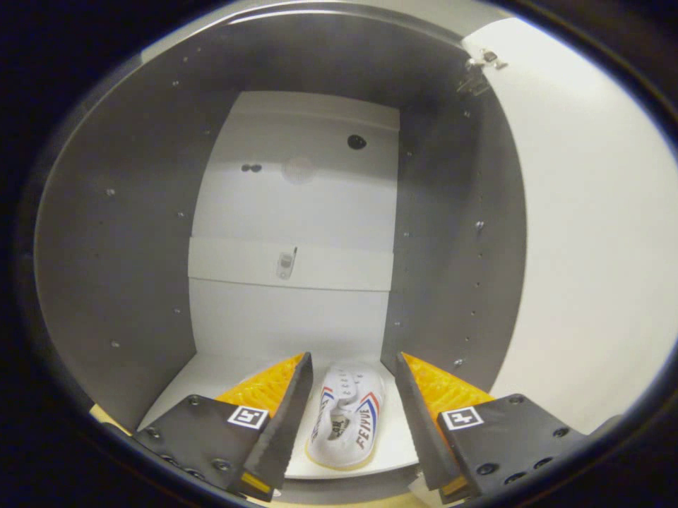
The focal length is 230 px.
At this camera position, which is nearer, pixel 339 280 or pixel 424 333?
pixel 424 333

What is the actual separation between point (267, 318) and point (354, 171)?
32.0 cm

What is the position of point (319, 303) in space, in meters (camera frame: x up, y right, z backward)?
(-0.091, -0.032, -0.362)

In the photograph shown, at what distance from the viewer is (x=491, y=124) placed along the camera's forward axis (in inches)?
6.23

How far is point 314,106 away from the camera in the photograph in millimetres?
380

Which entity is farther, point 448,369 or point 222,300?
point 222,300

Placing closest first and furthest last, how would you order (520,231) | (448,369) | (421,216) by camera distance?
(520,231)
(448,369)
(421,216)

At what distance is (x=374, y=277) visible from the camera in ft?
1.244

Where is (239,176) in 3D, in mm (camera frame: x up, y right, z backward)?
(150, -172, -349)

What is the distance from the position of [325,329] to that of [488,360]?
0.263 m

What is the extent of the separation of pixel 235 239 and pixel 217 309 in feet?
0.436

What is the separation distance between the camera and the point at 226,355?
330 millimetres

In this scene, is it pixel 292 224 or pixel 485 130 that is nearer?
pixel 485 130

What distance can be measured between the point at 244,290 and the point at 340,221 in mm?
200

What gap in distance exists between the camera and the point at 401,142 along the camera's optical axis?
1.282 feet

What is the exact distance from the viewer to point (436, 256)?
0.261 m

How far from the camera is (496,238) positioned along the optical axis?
0.166 meters

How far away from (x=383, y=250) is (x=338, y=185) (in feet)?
0.490

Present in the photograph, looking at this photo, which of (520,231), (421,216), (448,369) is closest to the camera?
(520,231)

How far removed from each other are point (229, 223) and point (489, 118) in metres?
0.388

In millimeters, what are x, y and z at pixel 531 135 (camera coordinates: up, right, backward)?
(114, 148, -111)

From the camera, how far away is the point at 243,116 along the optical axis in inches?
13.82

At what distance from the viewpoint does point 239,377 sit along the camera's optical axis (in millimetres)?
277
